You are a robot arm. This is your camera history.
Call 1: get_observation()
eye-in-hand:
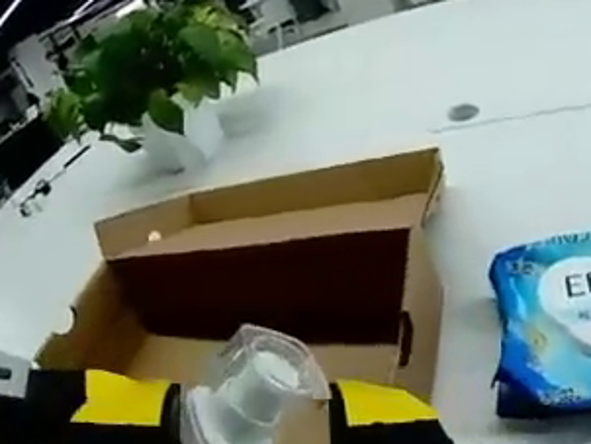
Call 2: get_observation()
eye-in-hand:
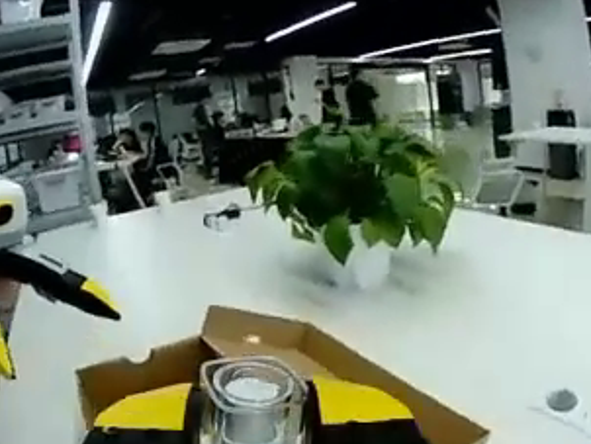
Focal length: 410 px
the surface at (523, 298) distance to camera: 61 centimetres
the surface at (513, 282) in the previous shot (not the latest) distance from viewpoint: 23 centimetres
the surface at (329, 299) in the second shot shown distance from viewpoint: 72 centimetres
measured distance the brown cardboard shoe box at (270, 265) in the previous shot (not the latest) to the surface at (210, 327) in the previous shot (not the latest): 12 centimetres
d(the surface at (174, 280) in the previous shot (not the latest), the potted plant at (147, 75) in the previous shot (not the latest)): 37 centimetres
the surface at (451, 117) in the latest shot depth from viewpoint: 553 centimetres
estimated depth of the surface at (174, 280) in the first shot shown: 34 centimetres
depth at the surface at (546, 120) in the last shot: 433 centimetres
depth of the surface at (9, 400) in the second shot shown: 44 centimetres
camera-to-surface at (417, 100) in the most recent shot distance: 563 centimetres
